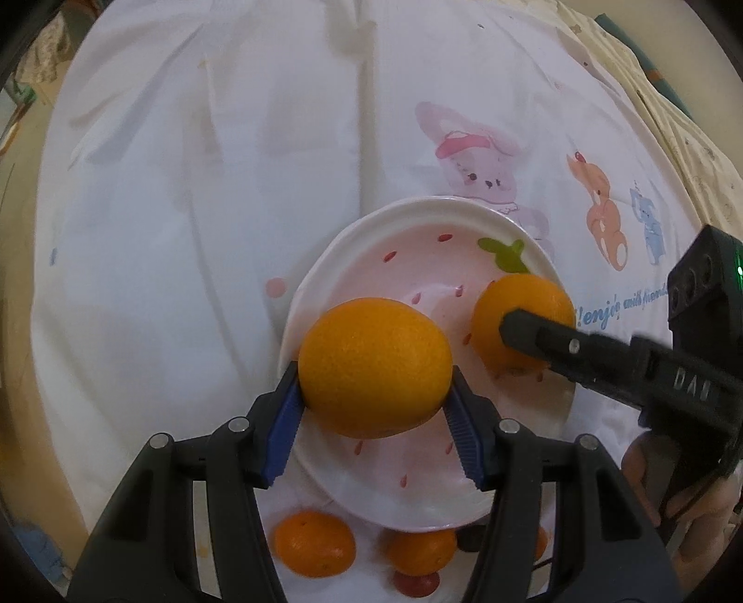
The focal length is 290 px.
Which way does the large orange at x=375, y=361 have to go in the picture to reach the strawberry-patterned plate at x=432, y=254? Up or down? up
Is the large orange at x=375, y=361 more than 0.025m in width? yes
Does the strawberry-patterned plate at x=432, y=254 have to move farther from or closer to the camera to get to the large orange at x=375, y=361? closer
